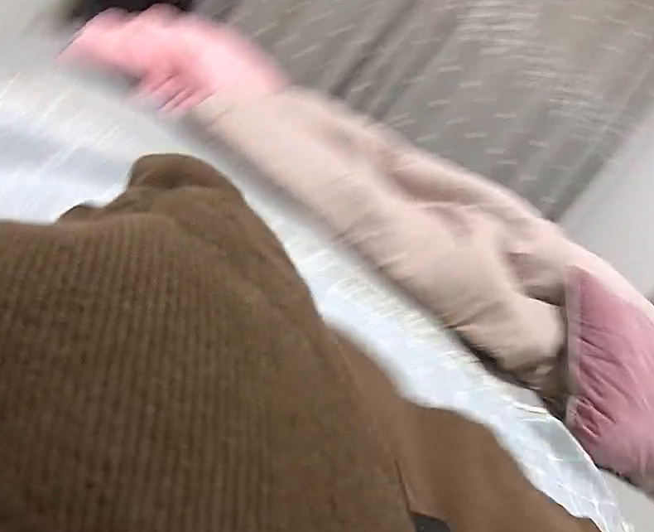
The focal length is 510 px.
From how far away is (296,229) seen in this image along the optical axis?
776mm

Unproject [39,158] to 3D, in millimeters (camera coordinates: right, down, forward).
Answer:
(-287, -119, 449)

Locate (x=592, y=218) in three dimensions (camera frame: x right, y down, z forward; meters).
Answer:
(1.333, -0.287, 2.333)

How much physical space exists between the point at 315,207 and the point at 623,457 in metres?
0.725

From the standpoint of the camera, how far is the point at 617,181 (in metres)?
2.285

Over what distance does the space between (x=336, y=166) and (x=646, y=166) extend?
2027 mm

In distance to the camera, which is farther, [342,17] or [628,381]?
[342,17]

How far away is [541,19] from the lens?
2.034 meters

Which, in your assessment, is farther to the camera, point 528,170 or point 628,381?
point 528,170

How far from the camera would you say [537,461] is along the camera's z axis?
578mm

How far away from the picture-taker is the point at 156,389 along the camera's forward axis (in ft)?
0.177

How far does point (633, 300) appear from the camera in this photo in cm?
102.7

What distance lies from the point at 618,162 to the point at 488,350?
6.613 ft

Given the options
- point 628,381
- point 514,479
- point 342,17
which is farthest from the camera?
point 342,17

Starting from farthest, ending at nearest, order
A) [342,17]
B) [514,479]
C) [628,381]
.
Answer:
[342,17], [628,381], [514,479]

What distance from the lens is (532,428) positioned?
68.0 cm

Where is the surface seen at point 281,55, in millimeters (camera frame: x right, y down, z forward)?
(-189, -896, 2026)

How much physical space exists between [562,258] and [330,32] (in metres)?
1.525

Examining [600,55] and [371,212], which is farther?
[600,55]

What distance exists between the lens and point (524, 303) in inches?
34.00

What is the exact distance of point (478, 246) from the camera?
882mm

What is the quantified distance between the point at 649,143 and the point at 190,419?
279.4cm

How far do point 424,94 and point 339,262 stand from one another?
63.53 inches
